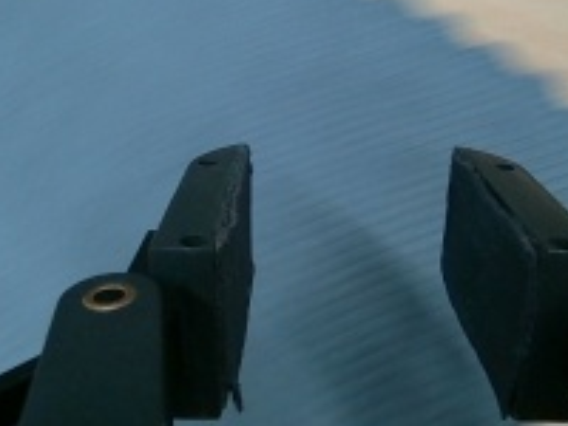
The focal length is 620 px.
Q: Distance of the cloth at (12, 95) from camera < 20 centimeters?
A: Yes.
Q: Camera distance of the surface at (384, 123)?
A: 14.1 centimeters.
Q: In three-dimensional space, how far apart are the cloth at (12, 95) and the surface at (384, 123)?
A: 9.6 centimeters.
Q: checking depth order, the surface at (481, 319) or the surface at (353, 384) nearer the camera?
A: The surface at (481, 319).
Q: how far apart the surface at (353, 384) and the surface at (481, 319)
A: 3.6 centimeters.
